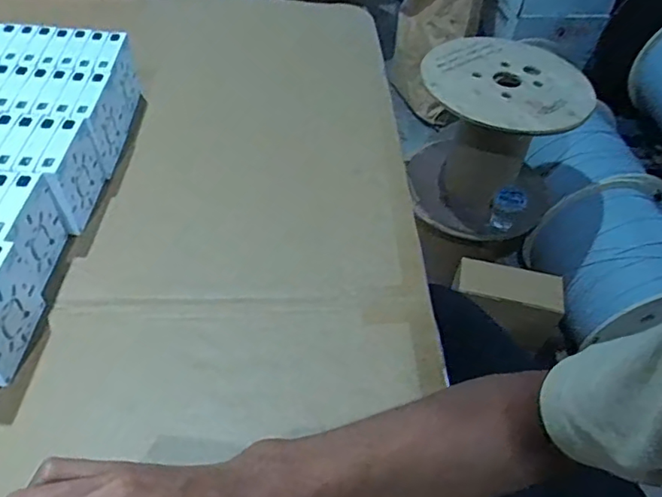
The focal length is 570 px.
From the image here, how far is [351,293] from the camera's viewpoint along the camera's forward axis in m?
0.559

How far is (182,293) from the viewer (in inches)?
21.55

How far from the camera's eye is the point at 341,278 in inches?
22.35

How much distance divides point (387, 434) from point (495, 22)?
5.738 feet

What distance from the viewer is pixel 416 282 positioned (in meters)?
0.575

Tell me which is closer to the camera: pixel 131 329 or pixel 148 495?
pixel 148 495

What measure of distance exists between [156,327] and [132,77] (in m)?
0.350

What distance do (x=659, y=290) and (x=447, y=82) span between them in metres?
0.582

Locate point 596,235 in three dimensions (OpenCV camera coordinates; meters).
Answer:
(0.570, -0.028, 1.235)

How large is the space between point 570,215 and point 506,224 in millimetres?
157

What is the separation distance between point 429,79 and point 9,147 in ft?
2.647

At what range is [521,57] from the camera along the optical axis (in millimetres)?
1212

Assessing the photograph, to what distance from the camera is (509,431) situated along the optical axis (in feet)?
1.332

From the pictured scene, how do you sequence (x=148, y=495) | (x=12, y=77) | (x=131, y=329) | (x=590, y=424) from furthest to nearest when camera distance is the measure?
(x=12, y=77) > (x=131, y=329) > (x=590, y=424) > (x=148, y=495)

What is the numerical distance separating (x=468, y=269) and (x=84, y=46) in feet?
2.764

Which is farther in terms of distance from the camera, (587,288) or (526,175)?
(526,175)

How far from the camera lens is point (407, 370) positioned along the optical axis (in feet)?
1.665

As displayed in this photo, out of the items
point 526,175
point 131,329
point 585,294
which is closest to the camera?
point 131,329

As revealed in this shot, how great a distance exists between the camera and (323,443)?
1.184 ft

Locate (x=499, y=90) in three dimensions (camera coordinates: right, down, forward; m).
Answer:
(0.328, -0.308, 1.122)

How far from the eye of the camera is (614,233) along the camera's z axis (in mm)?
1231

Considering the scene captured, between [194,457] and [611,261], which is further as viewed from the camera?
[611,261]

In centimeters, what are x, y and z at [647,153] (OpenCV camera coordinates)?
(100.6, -30.0, 182.6)
